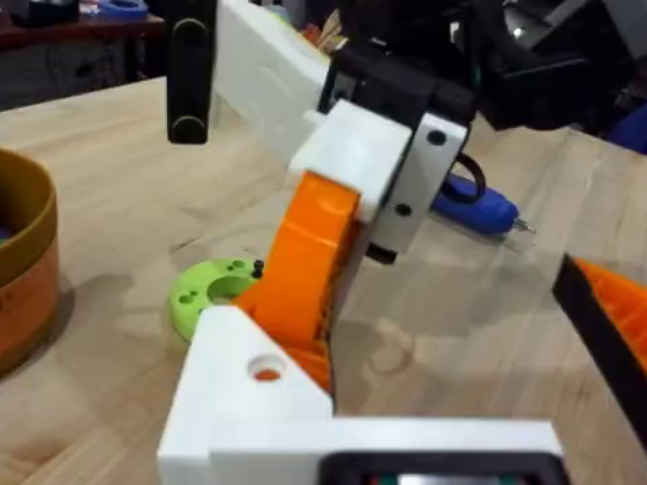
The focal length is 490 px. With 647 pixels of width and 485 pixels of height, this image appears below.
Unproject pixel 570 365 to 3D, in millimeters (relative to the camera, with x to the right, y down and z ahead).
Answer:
(194, 97, 381)

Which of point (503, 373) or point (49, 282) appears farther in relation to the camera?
point (503, 373)

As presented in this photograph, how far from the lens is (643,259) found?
53.7cm

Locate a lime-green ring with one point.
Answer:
[212, 293]

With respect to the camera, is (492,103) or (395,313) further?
(395,313)

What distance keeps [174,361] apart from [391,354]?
15.2 centimetres

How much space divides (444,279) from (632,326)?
0.32m

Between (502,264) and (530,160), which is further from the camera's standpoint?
(530,160)

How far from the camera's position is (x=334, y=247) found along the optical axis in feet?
0.44

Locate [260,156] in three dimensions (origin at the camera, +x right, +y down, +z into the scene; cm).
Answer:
(-7.2, -9.9, 57.0)

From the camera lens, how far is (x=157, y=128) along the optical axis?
57.8 cm

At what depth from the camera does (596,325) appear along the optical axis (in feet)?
0.48

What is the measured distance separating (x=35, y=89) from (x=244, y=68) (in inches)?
65.84

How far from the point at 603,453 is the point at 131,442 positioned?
11.62 inches

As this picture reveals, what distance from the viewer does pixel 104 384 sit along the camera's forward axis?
0.959ft

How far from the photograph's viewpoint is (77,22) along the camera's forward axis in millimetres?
999

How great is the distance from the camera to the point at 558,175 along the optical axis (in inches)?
27.28

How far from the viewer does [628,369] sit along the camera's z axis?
12.5cm
